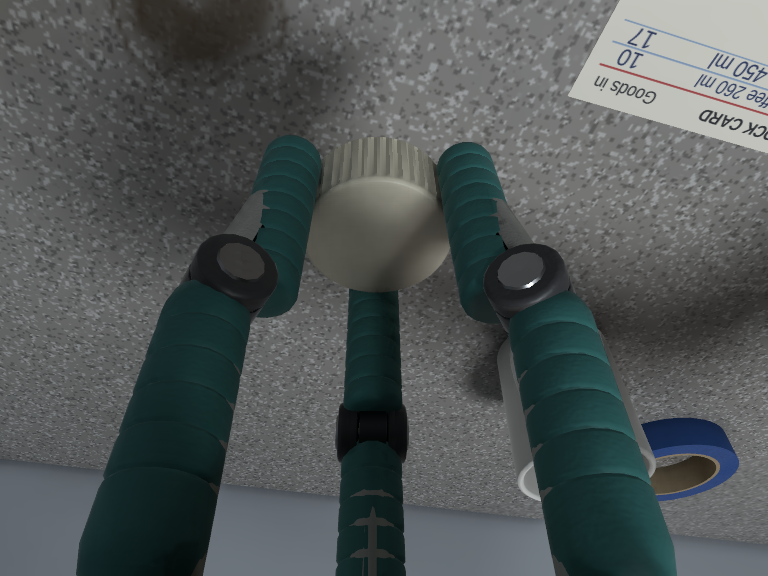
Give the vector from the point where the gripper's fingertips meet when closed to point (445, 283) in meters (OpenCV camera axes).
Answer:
(0.040, 0.011, 0.201)

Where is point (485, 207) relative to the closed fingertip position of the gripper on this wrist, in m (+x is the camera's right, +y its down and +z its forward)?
(0.022, -0.002, -0.024)

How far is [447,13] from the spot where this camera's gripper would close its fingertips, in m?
0.137

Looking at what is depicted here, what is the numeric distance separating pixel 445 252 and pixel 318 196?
34 mm

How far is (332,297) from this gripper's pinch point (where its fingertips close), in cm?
21.3

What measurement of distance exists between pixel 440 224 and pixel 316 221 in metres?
0.029

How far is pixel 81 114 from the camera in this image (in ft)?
0.819

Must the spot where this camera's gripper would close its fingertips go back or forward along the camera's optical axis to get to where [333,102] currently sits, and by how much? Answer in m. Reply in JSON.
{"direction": "forward", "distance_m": 0.116}

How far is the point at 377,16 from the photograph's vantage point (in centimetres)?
21.9

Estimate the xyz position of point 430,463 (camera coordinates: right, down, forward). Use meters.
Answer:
(0.045, 0.168, 0.503)

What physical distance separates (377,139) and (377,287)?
0.123 feet

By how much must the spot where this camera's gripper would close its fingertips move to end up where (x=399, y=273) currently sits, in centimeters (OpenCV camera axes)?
(0.6, 1.0, 0.4)

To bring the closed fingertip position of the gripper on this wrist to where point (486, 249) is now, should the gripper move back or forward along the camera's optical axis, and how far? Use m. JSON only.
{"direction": "back", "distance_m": 0.032}

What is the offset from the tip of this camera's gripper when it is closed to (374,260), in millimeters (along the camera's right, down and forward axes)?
(-1, 7, 1)

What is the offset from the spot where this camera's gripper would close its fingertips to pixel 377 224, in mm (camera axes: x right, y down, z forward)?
(0, -1, -7)

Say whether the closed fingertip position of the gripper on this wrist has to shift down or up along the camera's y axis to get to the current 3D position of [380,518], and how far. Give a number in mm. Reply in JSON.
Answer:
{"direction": "down", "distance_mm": 60}

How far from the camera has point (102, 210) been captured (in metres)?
0.290

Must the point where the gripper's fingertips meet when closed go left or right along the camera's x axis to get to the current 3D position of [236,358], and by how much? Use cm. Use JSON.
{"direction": "left", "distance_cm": 2.0}

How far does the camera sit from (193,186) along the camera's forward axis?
0.914ft

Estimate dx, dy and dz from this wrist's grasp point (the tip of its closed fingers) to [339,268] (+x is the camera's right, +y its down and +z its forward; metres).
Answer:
(-0.010, 0.009, 0.003)
